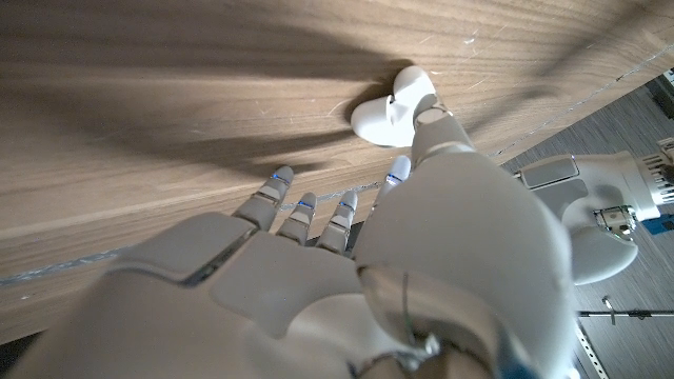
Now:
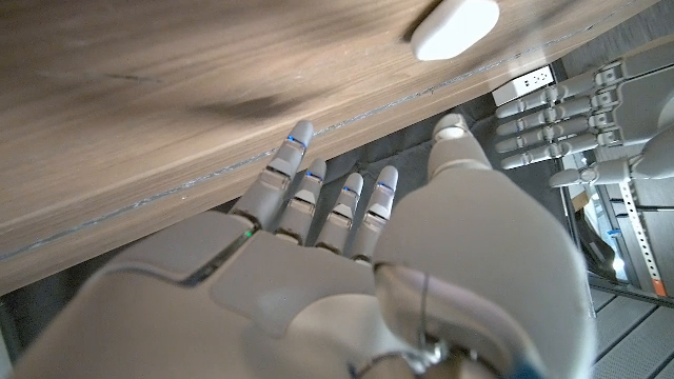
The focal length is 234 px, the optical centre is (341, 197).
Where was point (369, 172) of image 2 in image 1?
hidden
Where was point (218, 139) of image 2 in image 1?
[69, 206]
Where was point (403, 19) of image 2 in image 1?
[331, 90]
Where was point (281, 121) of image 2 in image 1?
[186, 193]
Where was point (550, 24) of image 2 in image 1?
[471, 140]
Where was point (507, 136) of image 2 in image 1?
hidden
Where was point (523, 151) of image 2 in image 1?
hidden
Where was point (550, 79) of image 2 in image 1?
hidden
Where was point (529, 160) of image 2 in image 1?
hidden
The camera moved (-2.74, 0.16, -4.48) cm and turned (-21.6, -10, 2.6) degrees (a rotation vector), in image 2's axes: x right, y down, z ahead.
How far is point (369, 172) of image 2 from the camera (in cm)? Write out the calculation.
In image 1: hidden, so can't triangulate
Depth ~ 62.5 cm
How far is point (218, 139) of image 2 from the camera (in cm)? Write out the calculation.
In image 1: (69, 206)
Lens distortion: small
Without the rotation = (69, 206) rotated by (21.6, 10, -2.6) degrees = (139, 131)
Parallax in x = 139 - 218 = -79 px
Pixels from centre = 139 - 341 = -202 px
Depth = (focal length * move right - pixels from centre * move ahead) / parallax = (234 * (-2.74) - (-202) * (-4.48)) / (-79) = (-641.16 - 904.96) / (-79) = -1546.12 / (-79) = 19.6 cm
